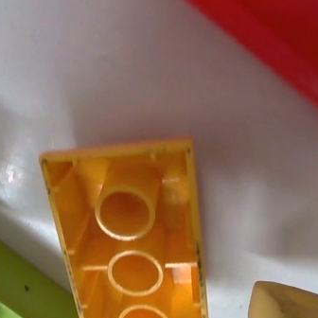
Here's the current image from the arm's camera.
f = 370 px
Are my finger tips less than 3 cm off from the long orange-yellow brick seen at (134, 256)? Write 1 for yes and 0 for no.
1

